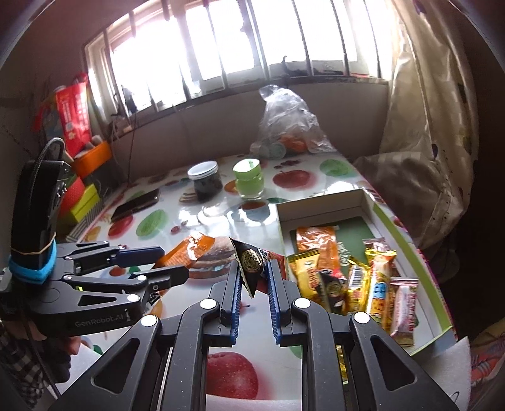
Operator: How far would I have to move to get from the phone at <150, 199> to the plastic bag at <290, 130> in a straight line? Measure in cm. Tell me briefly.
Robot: It comes to 41.2 cm.
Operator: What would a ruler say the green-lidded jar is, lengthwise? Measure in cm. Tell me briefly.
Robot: Around 8.2 cm long.
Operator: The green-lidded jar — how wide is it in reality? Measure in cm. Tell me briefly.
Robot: Approximately 5.3 cm.
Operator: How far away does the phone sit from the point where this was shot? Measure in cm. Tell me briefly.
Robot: Maybe 47.5 cm.
